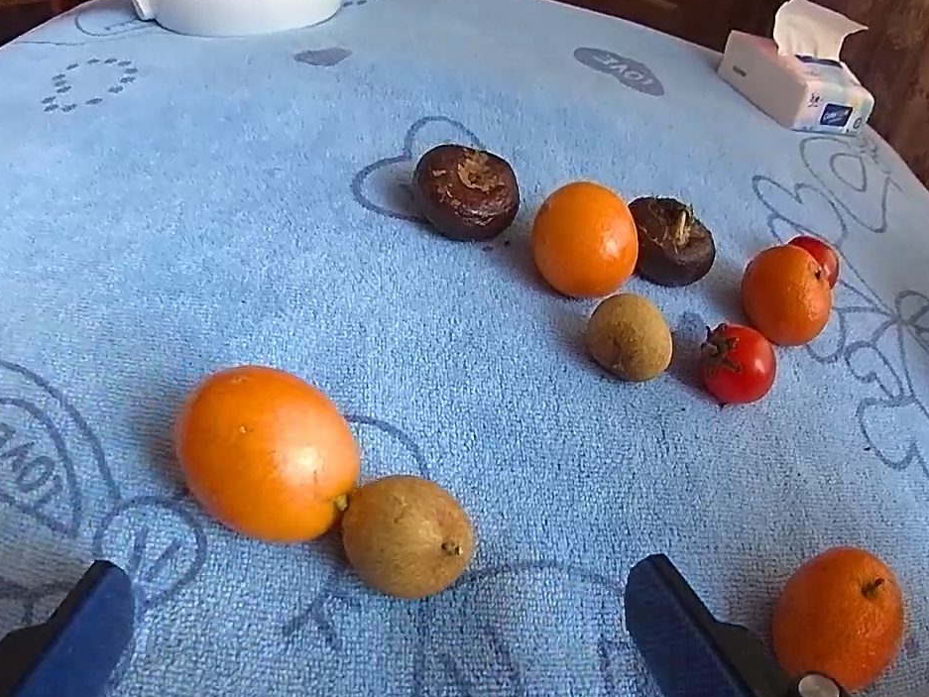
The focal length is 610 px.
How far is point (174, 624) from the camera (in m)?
0.121
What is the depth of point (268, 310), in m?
0.183
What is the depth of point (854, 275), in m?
0.242
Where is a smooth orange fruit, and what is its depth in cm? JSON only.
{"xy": [265, 452], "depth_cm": 11.9}
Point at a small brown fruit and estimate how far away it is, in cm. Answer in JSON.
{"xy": [408, 537], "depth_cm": 12.0}
